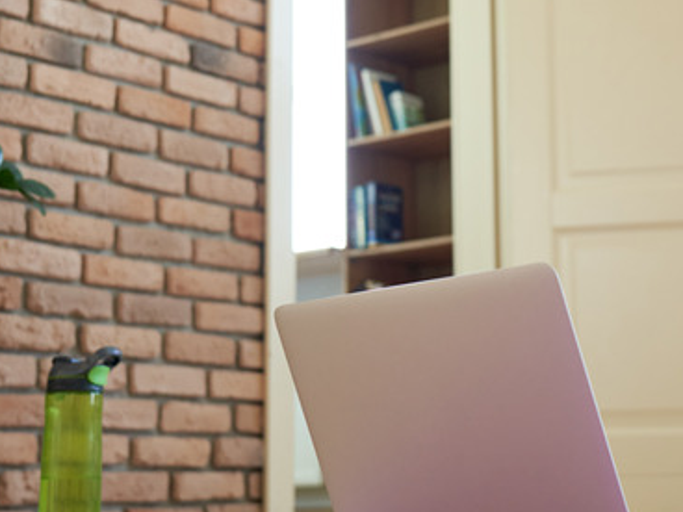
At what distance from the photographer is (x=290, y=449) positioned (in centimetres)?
321

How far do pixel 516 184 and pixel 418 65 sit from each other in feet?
4.24

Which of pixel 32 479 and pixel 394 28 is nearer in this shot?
pixel 32 479

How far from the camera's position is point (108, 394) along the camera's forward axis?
9.35 feet

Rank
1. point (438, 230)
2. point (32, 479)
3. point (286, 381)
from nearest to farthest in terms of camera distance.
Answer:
point (32, 479), point (286, 381), point (438, 230)

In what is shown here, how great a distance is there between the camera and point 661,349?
3.61 metres

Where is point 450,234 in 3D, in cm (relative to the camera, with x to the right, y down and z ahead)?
(39, -8, 483)

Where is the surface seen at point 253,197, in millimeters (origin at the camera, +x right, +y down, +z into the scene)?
(-205, -138, 3226)

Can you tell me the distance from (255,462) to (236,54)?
3.14 feet

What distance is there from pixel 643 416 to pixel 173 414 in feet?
4.36

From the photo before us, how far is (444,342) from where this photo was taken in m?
1.21

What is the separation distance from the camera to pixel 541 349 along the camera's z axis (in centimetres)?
112

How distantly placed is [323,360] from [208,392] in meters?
1.73

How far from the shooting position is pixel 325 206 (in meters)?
5.29

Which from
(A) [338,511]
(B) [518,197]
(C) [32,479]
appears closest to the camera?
(A) [338,511]

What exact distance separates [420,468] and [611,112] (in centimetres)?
261

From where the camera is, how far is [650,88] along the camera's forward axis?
3721 mm

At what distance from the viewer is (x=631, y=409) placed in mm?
3617

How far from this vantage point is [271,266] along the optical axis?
322 cm

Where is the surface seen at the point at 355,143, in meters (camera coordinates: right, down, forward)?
(0.05, -0.39, 4.74)

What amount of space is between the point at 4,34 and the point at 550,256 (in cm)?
164

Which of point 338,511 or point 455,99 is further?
point 455,99

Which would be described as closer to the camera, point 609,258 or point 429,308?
point 429,308
